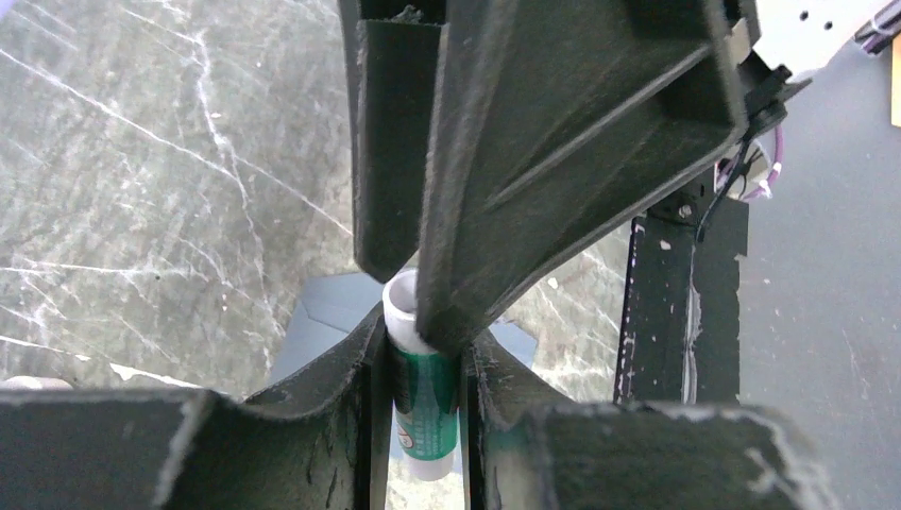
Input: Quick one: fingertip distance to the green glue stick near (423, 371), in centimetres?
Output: About 3.1 centimetres.
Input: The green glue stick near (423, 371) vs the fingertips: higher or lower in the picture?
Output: Lower.
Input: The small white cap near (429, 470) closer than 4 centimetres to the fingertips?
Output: No.
